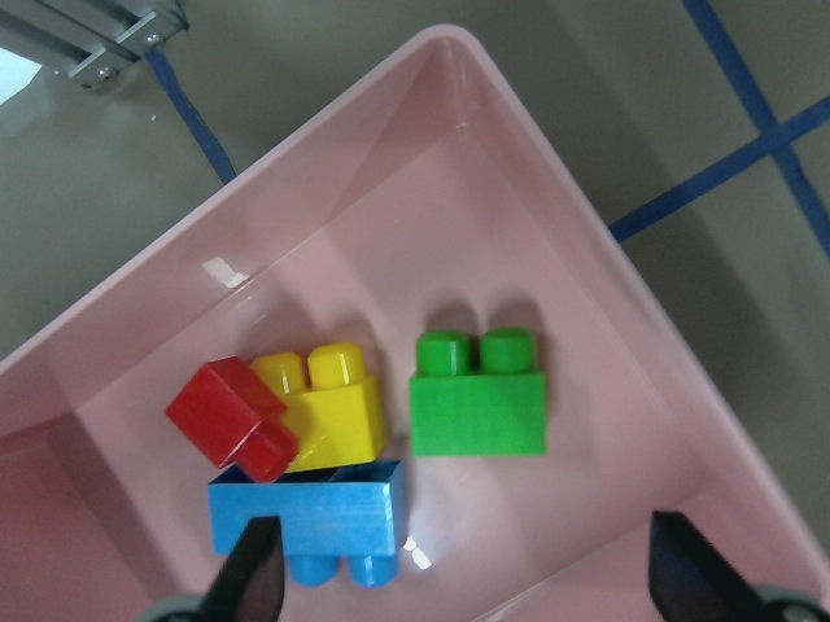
fingers to the green block how far
Answer:
11.9 centimetres
